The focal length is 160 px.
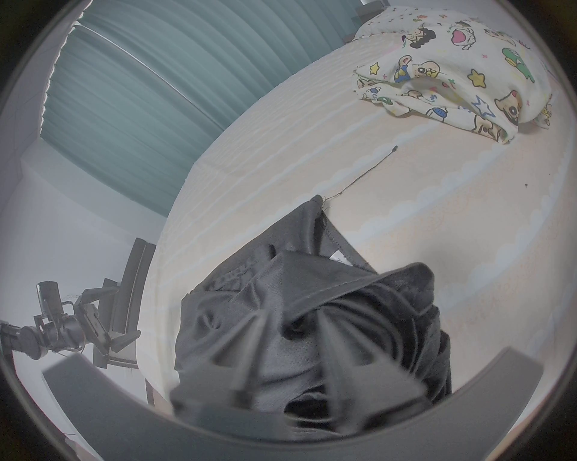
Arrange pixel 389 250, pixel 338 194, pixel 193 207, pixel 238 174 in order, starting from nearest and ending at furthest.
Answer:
pixel 389 250
pixel 338 194
pixel 238 174
pixel 193 207

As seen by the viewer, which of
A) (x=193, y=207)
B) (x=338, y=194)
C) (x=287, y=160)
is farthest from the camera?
(x=193, y=207)

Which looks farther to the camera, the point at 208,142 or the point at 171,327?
the point at 208,142

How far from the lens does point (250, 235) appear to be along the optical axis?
0.729 feet

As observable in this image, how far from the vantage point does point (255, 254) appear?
0.587 feet

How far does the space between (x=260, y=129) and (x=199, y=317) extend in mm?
504

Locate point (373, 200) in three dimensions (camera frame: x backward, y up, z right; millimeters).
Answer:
(-135, 29, 81)

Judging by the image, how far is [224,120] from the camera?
1.201 m

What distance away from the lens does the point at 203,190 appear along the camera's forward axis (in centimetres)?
49.1

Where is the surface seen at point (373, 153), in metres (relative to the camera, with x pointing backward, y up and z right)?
(-0.156, 0.089, 0.099)

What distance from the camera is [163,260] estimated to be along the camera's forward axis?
48.1 cm

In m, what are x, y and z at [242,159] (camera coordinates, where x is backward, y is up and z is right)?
(-0.385, 0.190, -0.122)

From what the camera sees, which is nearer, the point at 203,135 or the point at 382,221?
the point at 382,221

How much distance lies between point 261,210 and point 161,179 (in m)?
2.112

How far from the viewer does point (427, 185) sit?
0.352 ft

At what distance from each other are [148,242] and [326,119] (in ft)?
8.037

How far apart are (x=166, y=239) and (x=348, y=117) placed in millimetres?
762

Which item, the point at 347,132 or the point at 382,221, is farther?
the point at 347,132

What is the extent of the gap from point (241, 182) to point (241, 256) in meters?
0.198

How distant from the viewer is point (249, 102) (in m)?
1.110

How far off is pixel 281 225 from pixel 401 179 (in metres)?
0.135

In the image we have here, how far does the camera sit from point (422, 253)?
0.094 meters

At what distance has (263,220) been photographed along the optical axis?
218mm
